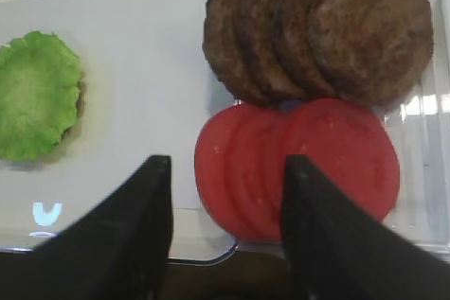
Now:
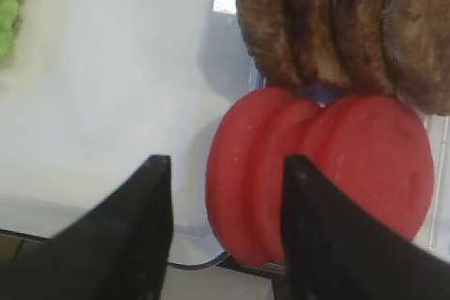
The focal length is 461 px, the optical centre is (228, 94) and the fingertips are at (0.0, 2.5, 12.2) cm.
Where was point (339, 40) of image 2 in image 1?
[282, 61]
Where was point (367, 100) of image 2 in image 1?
[315, 102]
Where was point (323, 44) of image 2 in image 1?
[270, 65]
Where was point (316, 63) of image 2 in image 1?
[268, 79]
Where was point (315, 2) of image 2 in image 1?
[255, 36]
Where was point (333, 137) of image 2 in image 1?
[290, 131]
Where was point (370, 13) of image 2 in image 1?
[298, 37]
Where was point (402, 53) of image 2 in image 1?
[326, 59]
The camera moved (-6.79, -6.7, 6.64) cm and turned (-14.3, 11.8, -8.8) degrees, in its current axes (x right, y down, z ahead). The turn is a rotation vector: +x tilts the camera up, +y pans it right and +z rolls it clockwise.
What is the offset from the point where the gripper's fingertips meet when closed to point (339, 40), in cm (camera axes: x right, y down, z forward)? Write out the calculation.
Same point in image 1: (282, 61)
Lens distortion: small
Corrected for the turn = (282, 61) rotated by (14.3, -11.8, 8.8) degrees = (201, -57)
Parallax in x = 201 − 339 = -138 px
Pixels from centre = 201 − 228 = -27 px
Depth = (focal length × move right − pixels from centre × move ahead) / parallax = (461 × (-6.79) − (-27) × 6.64) / (-138) = (-3130.19 − (-179.28)) / (-138) = -2950.91 / (-138) = 21.4 cm
Right of the camera = (x − centre x) × depth / focal length = (339 − 228) × 21.4 / 461 = 5.2 cm
Down from the camera = (y − centre y) × depth / focal length = (40 − 94) × 21.4 / 461 = -2.5 cm
From the fingertips = (right, down, depth) − fingertips = (5.2, -2.5, 21.4) − (0.0, 2.5, 12.2) = (5.2, -5.0, 9.2) cm
Would closing now pinch that exact spot? no
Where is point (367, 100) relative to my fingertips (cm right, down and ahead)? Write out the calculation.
Same point in image 1: (315, 102)
Lens distortion: small
Corrected for the turn = (315, 102) rotated by (14.3, -11.8, 8.8) degrees = (227, -8)
Parallax in x = 227 − 367 = -140 px
Pixels from centre = 227 − 228 = -1 px
Depth = (focal length × move right − pixels from centre × move ahead) / parallax = (461 × (-6.79) − (-1) × 6.64) / (-140) = (-3130.19 − (-6.64)) / (-140) = -3123.55 / (-140) = 22.3 cm
Right of the camera = (x − centre x) × depth / focal length = (367 − 228) × 22.3 / 461 = 6.7 cm
Down from the camera = (y − centre y) × depth / focal length = (100 − 94) × 22.3 / 461 = 0.3 cm
From the fingertips = (right, down, depth) − fingertips = (6.7, 0.3, 22.3) − (0.0, 2.5, 12.2) = (6.7, -2.2, 10.1) cm
Would closing now pinch that exact spot? no
